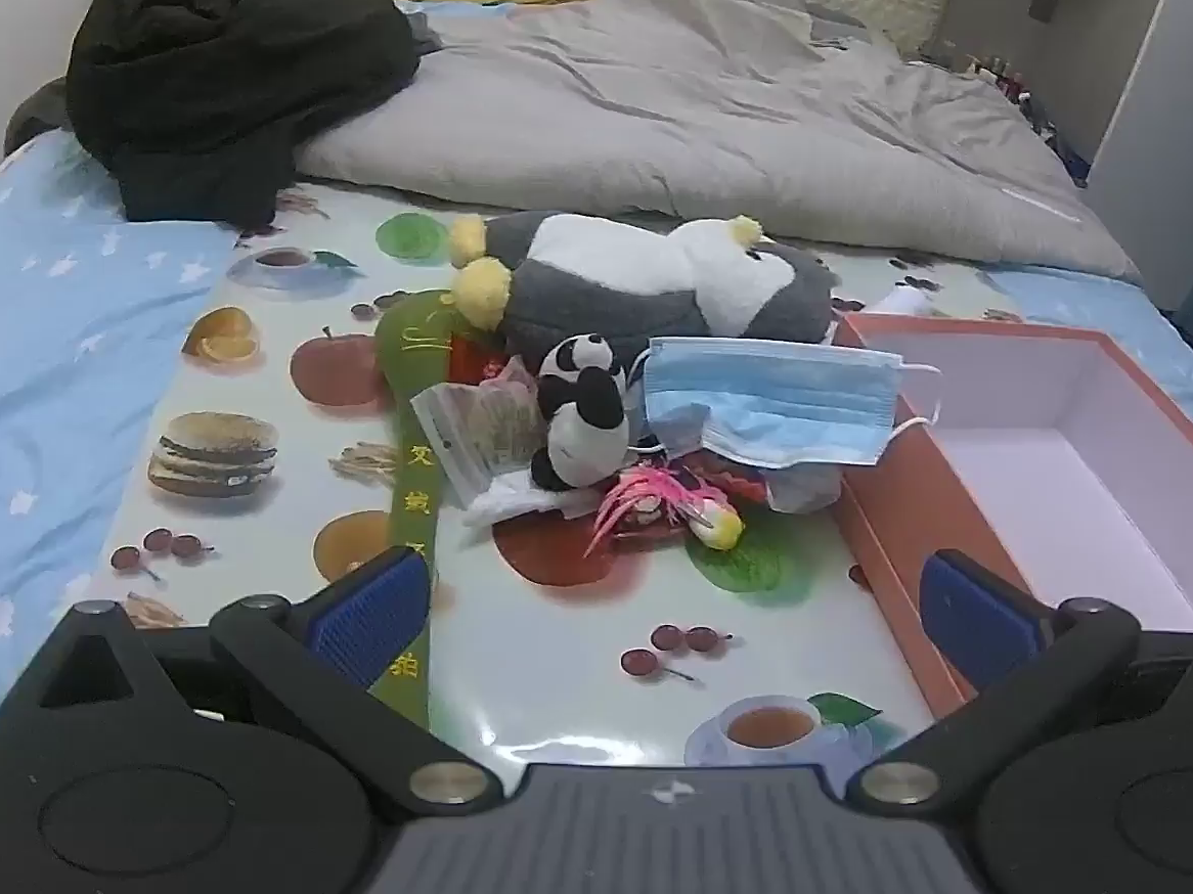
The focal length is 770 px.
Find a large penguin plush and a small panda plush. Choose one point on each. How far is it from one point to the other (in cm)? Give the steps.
Large penguin plush: pixel (538, 277), depth ≈ 54.3 cm
Small panda plush: pixel (578, 378), depth ≈ 47.1 cm
Offset in the image plane ≈ 8.2 cm
Depth offset = 54.3 − 47.1 = 7.2 cm
Distance = √(offset in the image plane² + depth offset²) = √(8.2² + 7.2²) = 10.9 cm
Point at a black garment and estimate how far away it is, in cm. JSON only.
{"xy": [215, 55], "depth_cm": 63.4}
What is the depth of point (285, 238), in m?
0.67
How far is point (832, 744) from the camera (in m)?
0.40
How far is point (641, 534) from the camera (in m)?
0.49
